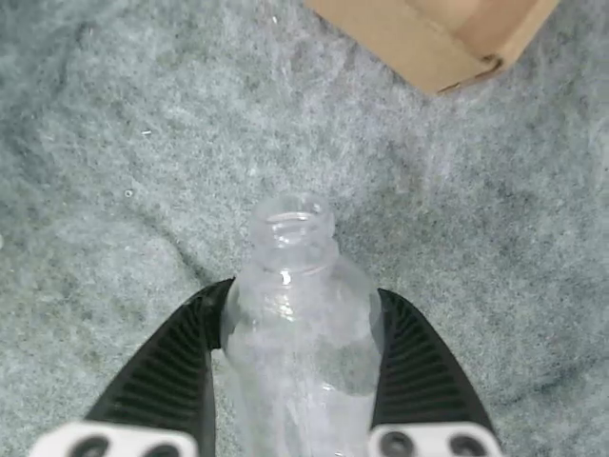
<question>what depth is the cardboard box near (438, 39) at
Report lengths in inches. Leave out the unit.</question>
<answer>4.5</answer>
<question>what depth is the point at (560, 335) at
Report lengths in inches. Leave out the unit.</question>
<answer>7.2</answer>
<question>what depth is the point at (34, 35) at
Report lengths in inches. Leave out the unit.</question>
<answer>6.0</answer>
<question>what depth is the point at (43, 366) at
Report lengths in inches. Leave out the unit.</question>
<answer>6.9</answer>
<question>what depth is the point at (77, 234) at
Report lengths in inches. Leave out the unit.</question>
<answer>6.5</answer>
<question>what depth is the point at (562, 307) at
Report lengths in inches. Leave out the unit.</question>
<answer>7.1</answer>
